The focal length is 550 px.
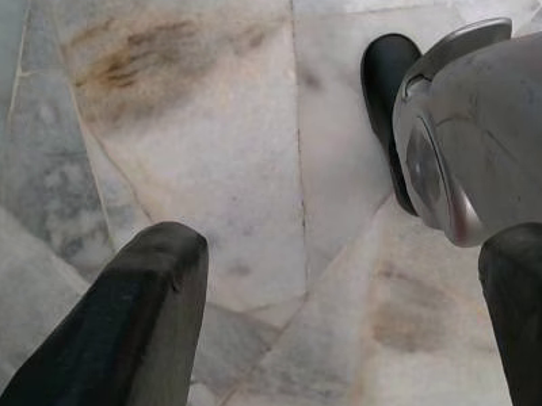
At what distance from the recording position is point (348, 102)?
57.6cm

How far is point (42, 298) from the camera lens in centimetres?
67.1

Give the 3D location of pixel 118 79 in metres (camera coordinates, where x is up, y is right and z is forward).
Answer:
(0.135, -0.166, 0.608)

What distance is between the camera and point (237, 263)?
0.63 metres

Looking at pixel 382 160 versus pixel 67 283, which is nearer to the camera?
pixel 382 160

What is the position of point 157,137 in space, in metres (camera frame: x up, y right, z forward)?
(0.073, -0.125, 0.615)

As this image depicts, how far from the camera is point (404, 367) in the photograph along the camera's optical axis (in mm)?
638

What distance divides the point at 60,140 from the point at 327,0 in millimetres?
333

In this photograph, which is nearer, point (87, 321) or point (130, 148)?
point (87, 321)

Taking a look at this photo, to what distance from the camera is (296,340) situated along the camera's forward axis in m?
0.64

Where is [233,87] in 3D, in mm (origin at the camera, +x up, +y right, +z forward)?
(124, -40, 589)

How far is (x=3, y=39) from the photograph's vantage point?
0.62 meters

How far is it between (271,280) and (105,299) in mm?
565

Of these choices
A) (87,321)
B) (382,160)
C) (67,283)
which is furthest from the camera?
(67,283)

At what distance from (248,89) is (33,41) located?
242 millimetres

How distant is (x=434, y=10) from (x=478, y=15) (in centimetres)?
4.5

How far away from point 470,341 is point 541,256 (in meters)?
0.60

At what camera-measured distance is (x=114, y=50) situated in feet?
1.98

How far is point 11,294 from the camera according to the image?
0.68 m

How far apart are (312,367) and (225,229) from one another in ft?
0.65

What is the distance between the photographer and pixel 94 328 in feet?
0.22

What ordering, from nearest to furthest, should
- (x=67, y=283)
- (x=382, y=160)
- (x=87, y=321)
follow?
1. (x=87, y=321)
2. (x=382, y=160)
3. (x=67, y=283)
